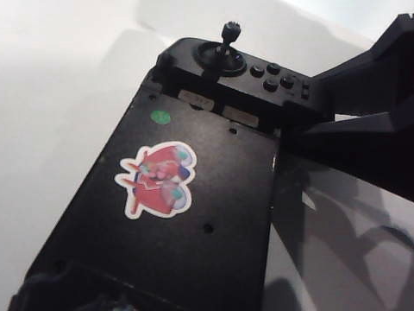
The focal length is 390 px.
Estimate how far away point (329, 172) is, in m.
0.248
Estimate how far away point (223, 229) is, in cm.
15.9
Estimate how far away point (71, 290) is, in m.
0.118
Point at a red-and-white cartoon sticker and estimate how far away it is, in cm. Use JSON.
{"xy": [159, 180], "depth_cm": 16.8}
